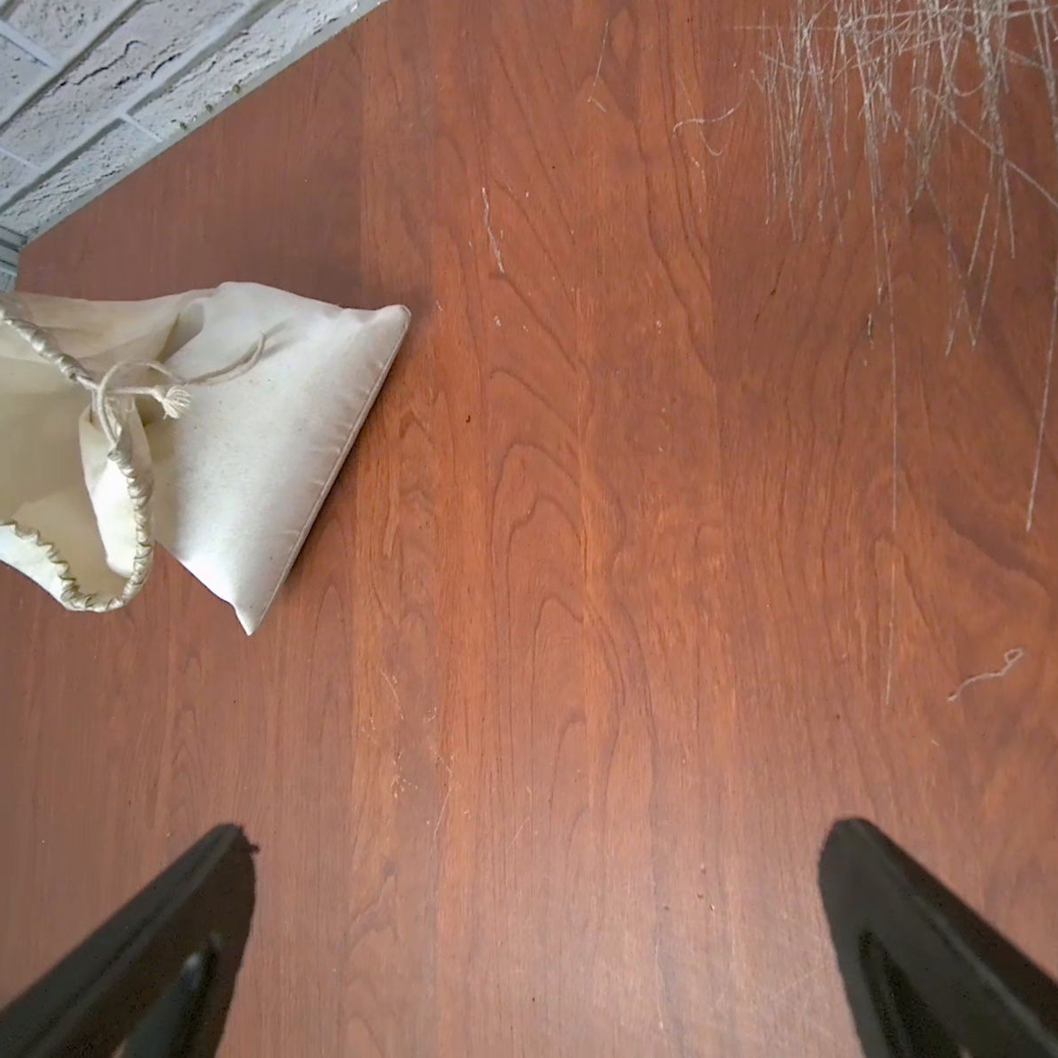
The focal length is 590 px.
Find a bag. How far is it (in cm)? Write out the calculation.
Location: (188, 435)
Edge pixels: (100, 611), (141, 302)
Apparent size = sqrt((141 - 100)^2 + (611 - 302)^2) = 312 px
True size ≈ 14.7 cm
Distance from the camera = focal length * true size / apparent size = 590 * 14.7 / 312 = 27.8 cm
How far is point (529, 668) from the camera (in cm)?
28.5
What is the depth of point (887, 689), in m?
0.214
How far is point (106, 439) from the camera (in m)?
0.275
